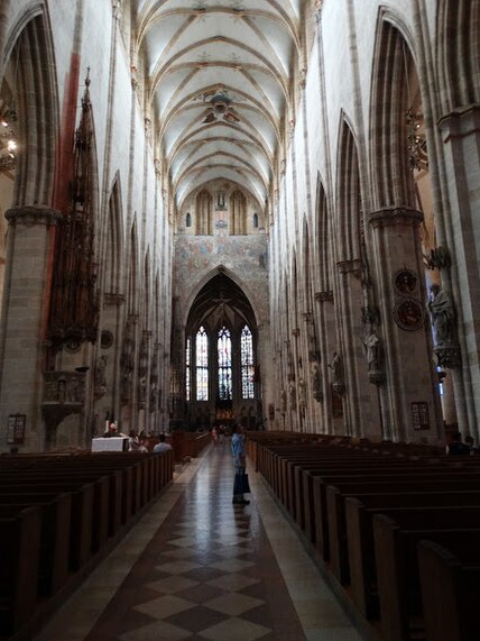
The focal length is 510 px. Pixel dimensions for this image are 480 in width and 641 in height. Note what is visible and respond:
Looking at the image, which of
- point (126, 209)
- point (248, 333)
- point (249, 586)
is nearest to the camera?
point (249, 586)

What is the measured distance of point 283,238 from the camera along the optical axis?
27522 millimetres

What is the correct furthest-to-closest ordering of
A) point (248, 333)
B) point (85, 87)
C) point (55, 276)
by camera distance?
point (248, 333), point (85, 87), point (55, 276)

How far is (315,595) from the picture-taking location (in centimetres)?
333

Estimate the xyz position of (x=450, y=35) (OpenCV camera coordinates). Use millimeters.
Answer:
(3366, -4561, 8161)

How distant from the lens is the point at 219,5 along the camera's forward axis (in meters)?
22.3

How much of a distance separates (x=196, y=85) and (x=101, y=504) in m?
27.4

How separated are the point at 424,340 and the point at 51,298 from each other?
794cm

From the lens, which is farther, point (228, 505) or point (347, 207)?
point (347, 207)

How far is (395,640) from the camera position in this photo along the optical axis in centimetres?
209

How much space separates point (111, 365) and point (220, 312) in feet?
114

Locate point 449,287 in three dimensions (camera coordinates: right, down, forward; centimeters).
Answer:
(321, -50, 782)

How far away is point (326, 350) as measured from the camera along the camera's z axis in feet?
56.5

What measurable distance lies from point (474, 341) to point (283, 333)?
2105cm

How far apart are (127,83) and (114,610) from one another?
19.3m

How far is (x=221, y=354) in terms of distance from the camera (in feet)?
167

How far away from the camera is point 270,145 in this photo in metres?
30.6

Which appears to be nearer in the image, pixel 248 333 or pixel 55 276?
pixel 55 276

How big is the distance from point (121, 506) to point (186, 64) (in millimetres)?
24735

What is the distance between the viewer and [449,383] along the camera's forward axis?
21022 millimetres

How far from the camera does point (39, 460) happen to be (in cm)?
700

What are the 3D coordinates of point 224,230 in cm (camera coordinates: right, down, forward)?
(-107, -637, 3635)

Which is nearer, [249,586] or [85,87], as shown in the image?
[249,586]
